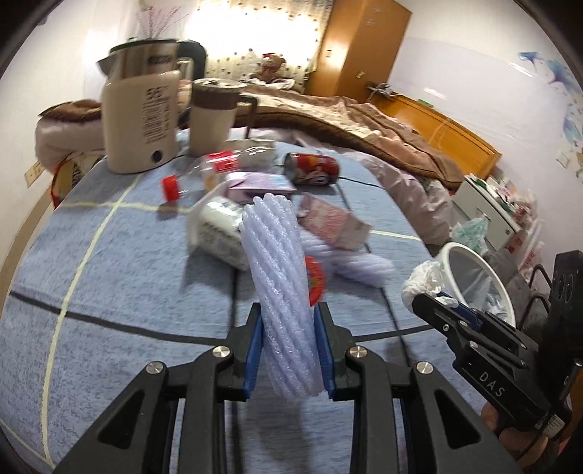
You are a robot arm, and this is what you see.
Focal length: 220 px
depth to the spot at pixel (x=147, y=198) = 0.243 metres
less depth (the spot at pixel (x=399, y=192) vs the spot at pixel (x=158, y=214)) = the spot at pixel (x=158, y=214)
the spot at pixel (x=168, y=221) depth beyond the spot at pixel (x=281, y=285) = 0.121 metres
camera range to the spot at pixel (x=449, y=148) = 1.154 metres
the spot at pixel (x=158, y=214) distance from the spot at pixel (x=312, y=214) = 0.178 metres
